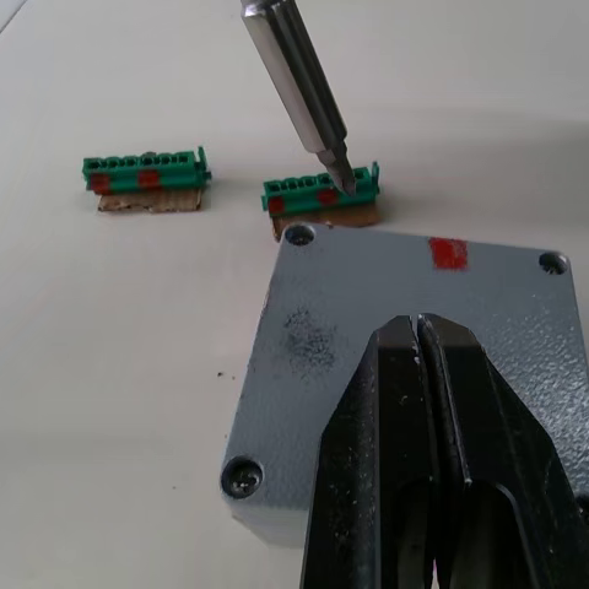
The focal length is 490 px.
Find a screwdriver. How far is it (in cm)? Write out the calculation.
Position in the image: (312, 117)
Opposite edges: (283, 104), (328, 83)
Size in the image = √((328 − 283)² + (104 − 83)²) = 50 px
Physical size ≈ 1.2 cm
Depth = focal length × physical size / size in the image = 490 × 1.2 / 50 = 11.8 cm
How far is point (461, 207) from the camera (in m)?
0.21
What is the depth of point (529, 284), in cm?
12.8
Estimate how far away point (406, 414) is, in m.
0.07
